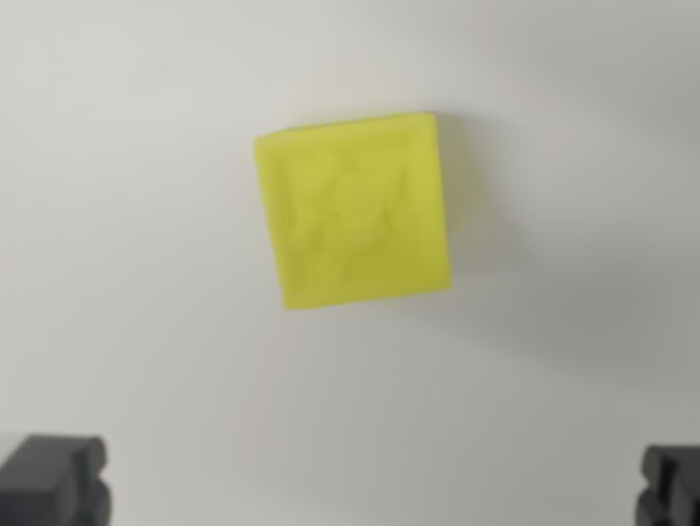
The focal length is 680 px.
The spot at pixel [186, 510] lies at roughly 11.6 inches from the camera.
The depth of the spot at pixel [581, 193] is 10.0 inches.
The range from the camera to the spot at pixel [297, 117] is 10.0 inches.
Straight-line distance, the spot at pixel [35, 84] to the spot at pixel [581, 193]: 8.2 inches.
The distance between the lens and the spot at pixel [35, 84] is 10.2 inches.
The spot at pixel [62, 284] lies at a distance from the spot at pixel [10, 325] of about 1.2 inches.
The spot at pixel [130, 192] and the spot at pixel [297, 117] sit about 2.8 inches from each other.
